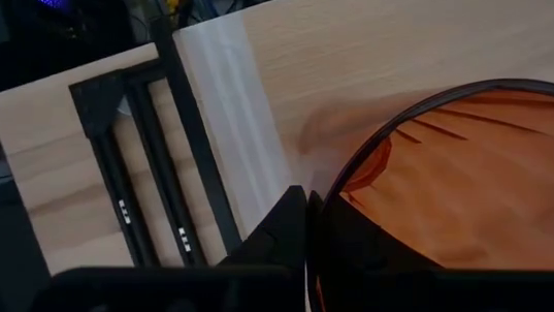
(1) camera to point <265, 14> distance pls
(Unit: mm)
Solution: 223
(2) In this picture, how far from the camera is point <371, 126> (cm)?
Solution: 22.4
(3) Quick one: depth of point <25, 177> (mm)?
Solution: 390
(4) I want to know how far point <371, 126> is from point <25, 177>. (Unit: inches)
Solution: 15.6
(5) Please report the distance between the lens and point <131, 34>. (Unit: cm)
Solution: 110.1
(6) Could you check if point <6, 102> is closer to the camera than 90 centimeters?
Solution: yes
